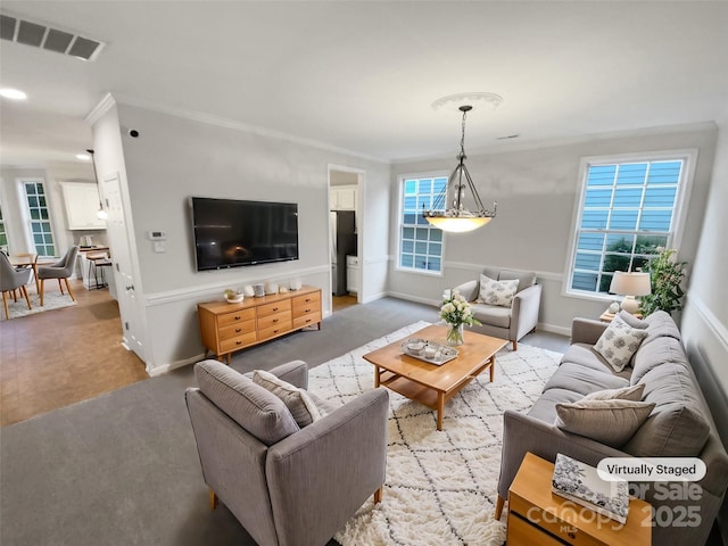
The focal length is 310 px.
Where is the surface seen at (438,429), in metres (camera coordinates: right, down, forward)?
(0.57, 1.19, 2.34)

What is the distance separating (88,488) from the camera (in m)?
1.87

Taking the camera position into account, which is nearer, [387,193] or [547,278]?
[547,278]

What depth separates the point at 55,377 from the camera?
3105 mm

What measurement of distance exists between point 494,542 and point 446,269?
4156 mm

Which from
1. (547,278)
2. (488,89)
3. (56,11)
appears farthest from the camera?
(547,278)

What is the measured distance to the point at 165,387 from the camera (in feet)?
9.67

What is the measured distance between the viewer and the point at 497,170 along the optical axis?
4613mm

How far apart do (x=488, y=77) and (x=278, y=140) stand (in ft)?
8.52

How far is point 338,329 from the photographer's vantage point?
4398 mm

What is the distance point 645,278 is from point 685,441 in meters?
2.41

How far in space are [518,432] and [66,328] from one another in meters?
5.72

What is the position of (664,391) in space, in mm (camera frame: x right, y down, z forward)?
(1490, 589, 1528)

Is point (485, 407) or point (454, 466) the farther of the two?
point (485, 407)

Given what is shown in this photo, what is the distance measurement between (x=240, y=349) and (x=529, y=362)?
329 cm

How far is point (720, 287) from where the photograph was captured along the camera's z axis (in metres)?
2.24

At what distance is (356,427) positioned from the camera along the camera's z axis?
1.45 m

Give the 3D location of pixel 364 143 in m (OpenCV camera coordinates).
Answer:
(0.01, -1.86, 4.45)

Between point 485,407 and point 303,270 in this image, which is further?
point 303,270

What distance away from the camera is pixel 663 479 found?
122 cm

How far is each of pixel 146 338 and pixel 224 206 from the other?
1578 mm

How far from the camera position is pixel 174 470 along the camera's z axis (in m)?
2.01

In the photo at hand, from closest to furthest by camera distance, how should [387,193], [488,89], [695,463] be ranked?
[695,463], [488,89], [387,193]
